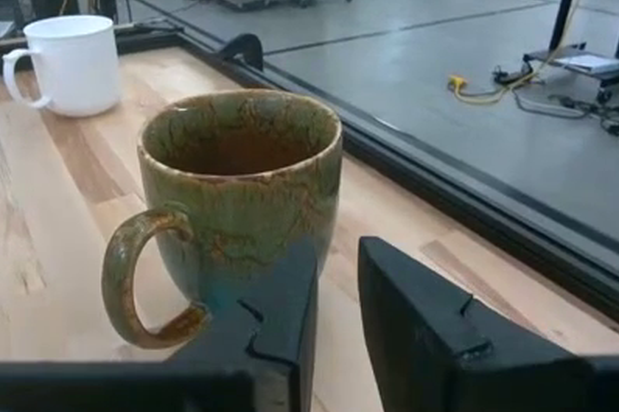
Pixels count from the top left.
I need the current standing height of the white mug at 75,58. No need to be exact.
It's 9 cm tall.
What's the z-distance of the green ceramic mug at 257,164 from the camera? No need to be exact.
Approximately 30 cm.
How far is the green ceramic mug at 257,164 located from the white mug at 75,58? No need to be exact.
Estimated: 30 cm.
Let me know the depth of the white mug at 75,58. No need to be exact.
Estimated at 50 cm.
